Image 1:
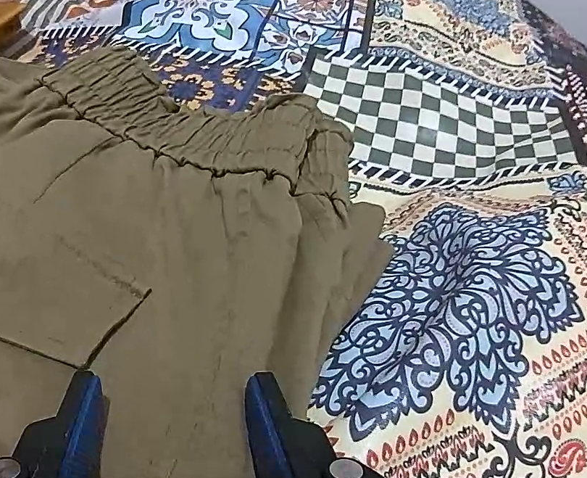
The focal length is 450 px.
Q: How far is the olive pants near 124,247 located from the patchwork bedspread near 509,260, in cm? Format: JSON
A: {"estimate_cm": 14.7}
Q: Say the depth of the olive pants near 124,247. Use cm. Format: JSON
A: {"estimate_cm": 15.2}
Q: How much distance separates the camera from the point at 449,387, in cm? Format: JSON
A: {"estimate_cm": 13.3}
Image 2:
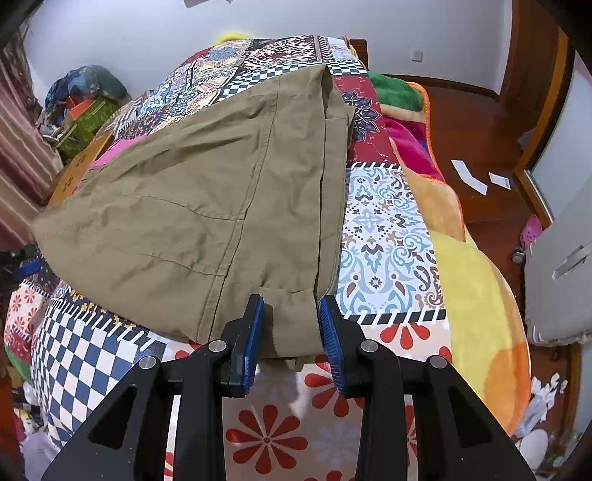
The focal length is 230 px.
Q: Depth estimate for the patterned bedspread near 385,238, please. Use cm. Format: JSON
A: {"estimate_cm": 16.3}
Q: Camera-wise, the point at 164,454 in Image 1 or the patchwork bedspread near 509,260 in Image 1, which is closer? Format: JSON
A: {"estimate": "point at 164,454 in Image 1"}
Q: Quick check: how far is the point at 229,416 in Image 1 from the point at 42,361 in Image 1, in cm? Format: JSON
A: {"estimate_cm": 6.2}
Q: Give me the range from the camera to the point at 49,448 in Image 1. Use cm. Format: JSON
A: {"estimate_cm": 7.2}
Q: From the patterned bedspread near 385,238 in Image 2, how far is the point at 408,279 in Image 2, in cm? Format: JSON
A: {"estimate_cm": 3.6}
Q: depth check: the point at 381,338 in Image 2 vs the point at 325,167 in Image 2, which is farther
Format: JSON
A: {"estimate": "point at 325,167 in Image 2"}
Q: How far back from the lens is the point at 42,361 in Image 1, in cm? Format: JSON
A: {"estimate_cm": 12.1}
